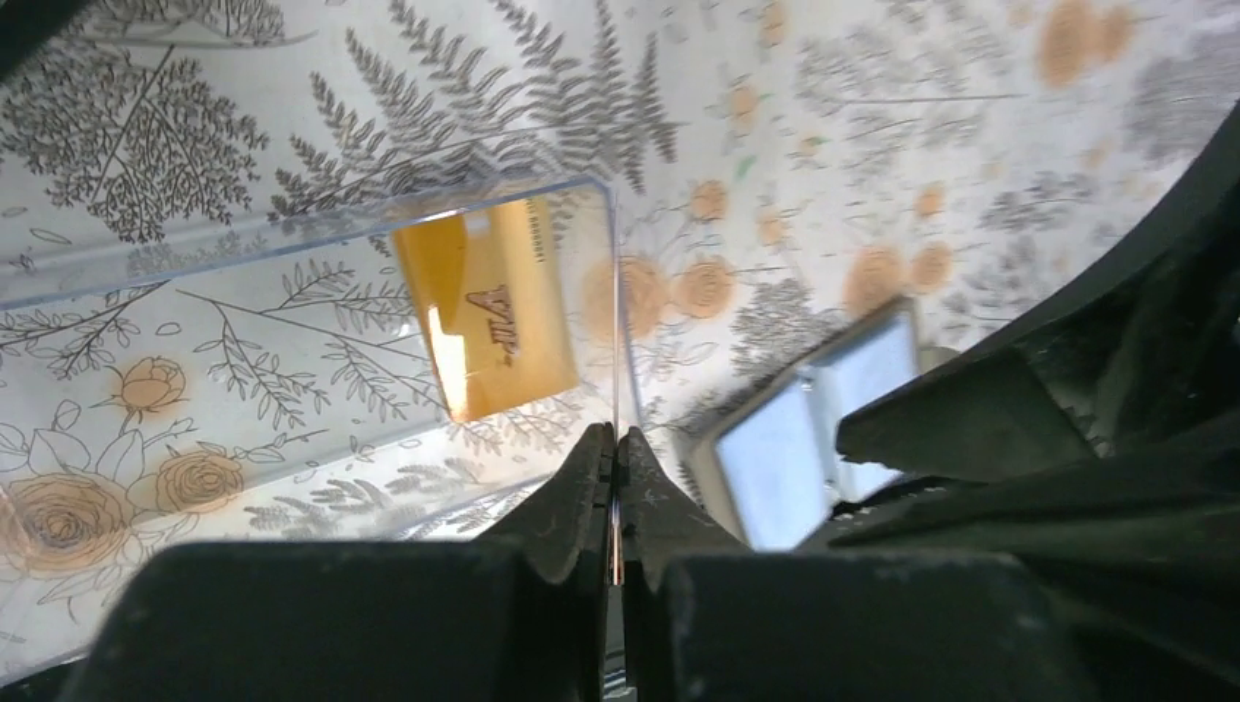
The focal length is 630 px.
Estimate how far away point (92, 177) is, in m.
0.185
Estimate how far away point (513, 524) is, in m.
0.085
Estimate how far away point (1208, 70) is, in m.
0.404
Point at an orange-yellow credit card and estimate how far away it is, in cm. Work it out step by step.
Location: (475, 256)
Opposite edges: (467, 213), (515, 405)
Span in pixels = √((515 - 467)² + (405 - 213)²) = 198 px
Physical span ≈ 7.8 cm
Depth = focal length × physical span / span in pixels = 630 × 7.8 / 198 = 24.8 cm
